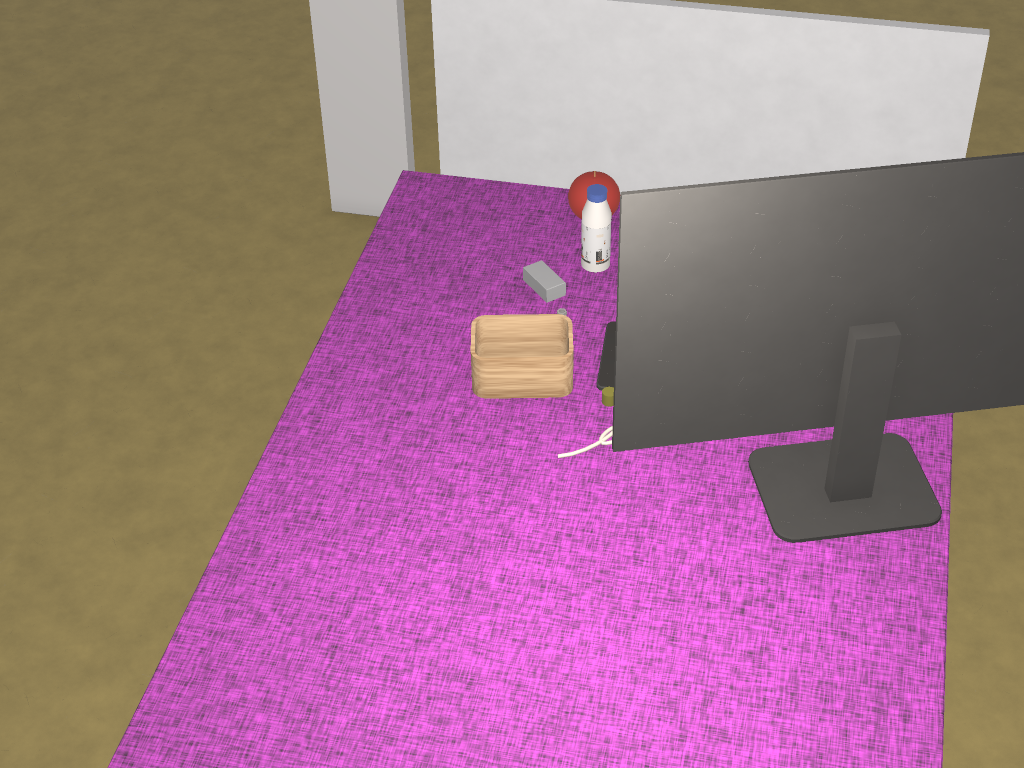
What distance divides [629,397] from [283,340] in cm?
157.9

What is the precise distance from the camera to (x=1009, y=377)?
2.00 m

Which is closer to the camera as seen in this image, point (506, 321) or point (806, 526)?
point (806, 526)

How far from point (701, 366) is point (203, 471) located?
1.44 metres

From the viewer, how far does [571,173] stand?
9.571 feet

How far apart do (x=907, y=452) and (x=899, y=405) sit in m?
0.15

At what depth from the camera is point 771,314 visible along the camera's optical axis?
1877 mm

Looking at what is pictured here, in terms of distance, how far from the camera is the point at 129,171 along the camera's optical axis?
3870 millimetres

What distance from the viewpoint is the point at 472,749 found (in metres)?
1.80

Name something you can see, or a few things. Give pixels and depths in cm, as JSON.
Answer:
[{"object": "bottle", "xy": [596, 230], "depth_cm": 240.4}, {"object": "monitor", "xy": [822, 326], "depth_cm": 190.1}]

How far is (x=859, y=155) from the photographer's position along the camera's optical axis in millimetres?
2761

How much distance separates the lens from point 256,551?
6.660 ft

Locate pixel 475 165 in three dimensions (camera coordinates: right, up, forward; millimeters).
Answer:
(-67, 400, 2953)

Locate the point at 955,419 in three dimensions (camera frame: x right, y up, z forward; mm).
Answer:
(869, -70, 3160)

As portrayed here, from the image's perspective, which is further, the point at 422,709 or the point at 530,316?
the point at 530,316

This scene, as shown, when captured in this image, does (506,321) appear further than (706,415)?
Yes

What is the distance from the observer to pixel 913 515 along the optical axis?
2.04m

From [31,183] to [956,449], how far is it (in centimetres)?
221.5
